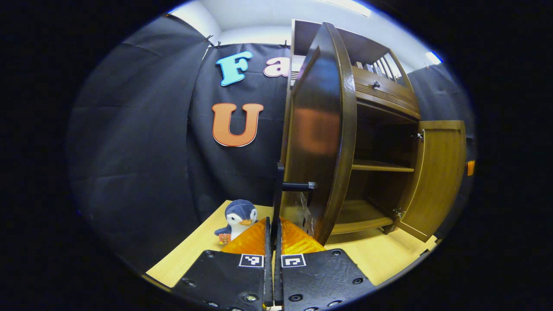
(1) How much distance separates the camera from pixel x=271, y=100 in metres?
Solution: 0.737 m.
(2) How much distance separates the camera from pixel x=230, y=163 in metres?
Solution: 0.776 m.
(3) How much distance separates the camera from pixel x=343, y=111 in metres?
Solution: 0.104 m.
(4) How much distance separates the camera from pixel x=240, y=163 in metres?
Solution: 0.776 m.
(5) How much distance separates the camera from pixel x=194, y=131 in metres?
Solution: 0.727 m.
(6) How much distance separates the camera from pixel x=269, y=151 in metres?
Solution: 0.767 m.
(7) Could you estimate how far pixel x=249, y=141 is from the camera in metres?
Solution: 0.760 m.
(8) Distance, pixel x=269, y=151 to pixel x=240, y=163 in metres?
Solution: 0.185 m.
